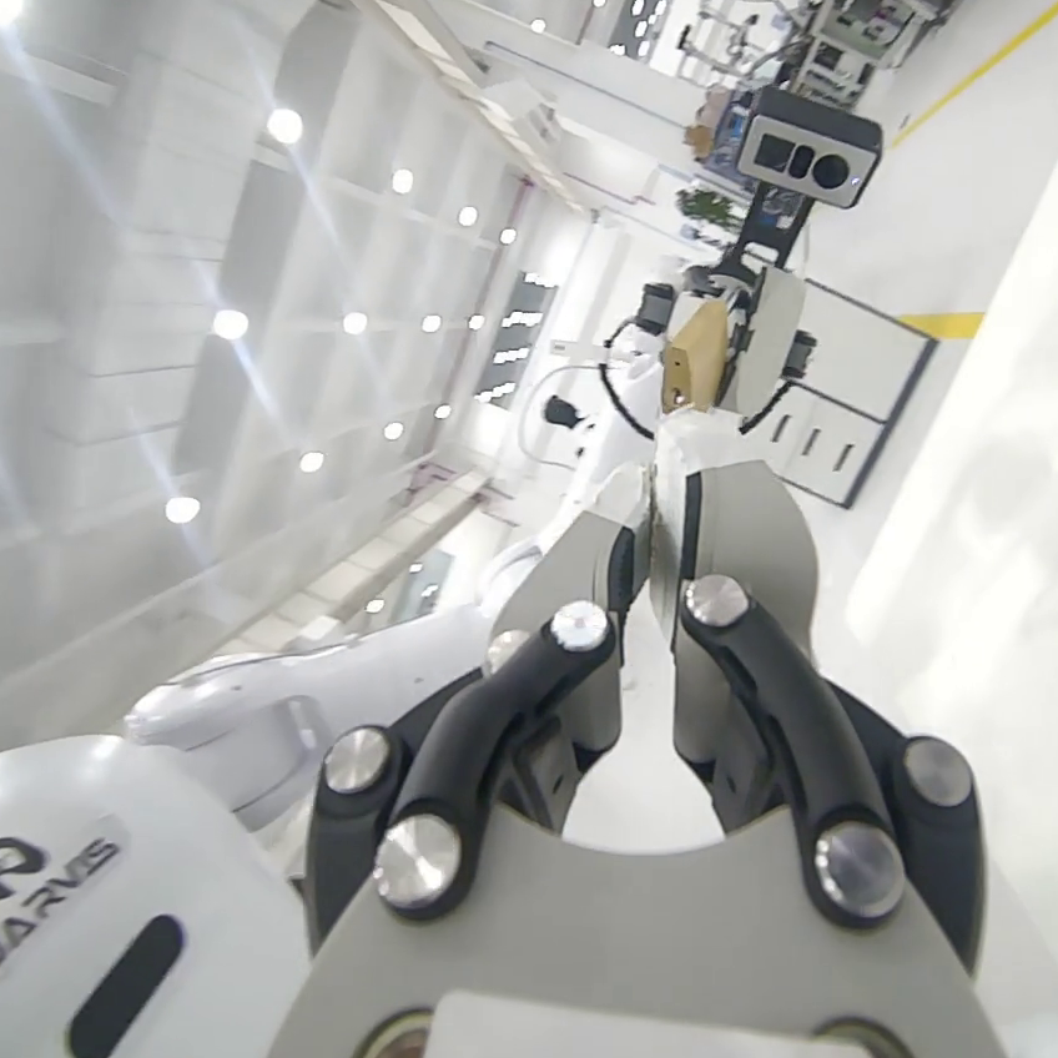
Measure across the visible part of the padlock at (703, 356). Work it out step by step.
Physical span ≈ 2.5 cm
Opposite edges: (663, 356), (727, 356)
Span in the image = 727 - 663 = 64 px
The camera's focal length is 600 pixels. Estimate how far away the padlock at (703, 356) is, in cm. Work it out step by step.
Depth = focal length * physical span / span in the image = 600 * 2.5 / 64 = 23.4 cm
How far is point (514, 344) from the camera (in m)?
6.841
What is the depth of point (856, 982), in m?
0.050
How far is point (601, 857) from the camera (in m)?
0.061
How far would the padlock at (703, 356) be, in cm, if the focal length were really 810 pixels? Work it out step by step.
Depth = focal length * physical span / span in the image = 810 * 2.5 / 64 = 31.6 cm
